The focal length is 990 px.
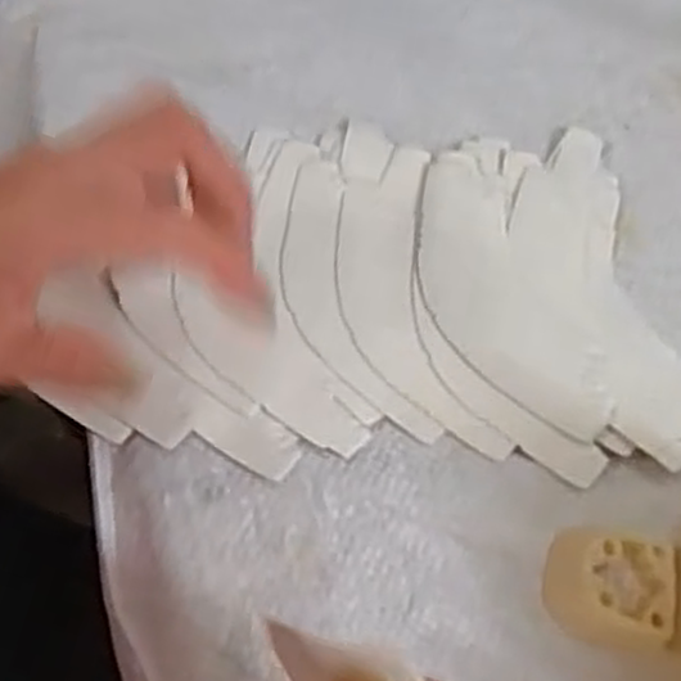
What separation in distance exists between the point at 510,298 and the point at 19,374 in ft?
0.610

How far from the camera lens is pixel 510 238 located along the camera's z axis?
15.22 inches

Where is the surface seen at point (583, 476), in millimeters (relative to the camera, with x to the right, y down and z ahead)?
(82, 46, 352)

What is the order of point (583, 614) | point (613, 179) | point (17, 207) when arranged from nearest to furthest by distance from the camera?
point (17, 207), point (583, 614), point (613, 179)

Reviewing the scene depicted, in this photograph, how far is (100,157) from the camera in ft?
0.896

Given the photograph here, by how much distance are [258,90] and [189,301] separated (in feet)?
0.353

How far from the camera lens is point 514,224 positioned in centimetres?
38.9

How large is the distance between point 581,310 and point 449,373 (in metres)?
0.058

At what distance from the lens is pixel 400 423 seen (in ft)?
1.158

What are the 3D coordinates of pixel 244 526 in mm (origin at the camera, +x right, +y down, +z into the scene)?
(-32, 61, 331)

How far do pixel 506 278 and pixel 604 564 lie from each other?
0.352ft

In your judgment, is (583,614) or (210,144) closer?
(210,144)

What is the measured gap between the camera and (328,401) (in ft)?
1.150

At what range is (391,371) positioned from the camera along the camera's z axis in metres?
0.358

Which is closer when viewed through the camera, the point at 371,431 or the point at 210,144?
the point at 210,144

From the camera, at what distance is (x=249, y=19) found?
0.416m

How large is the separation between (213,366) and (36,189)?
0.359 feet

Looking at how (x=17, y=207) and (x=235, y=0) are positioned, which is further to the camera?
(x=235, y=0)

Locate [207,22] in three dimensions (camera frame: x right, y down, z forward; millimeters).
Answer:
(-57, -136, 412)

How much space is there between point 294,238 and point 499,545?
132mm

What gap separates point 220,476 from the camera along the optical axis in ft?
1.106

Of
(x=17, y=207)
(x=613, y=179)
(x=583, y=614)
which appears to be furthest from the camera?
(x=613, y=179)

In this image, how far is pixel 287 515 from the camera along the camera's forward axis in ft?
1.099
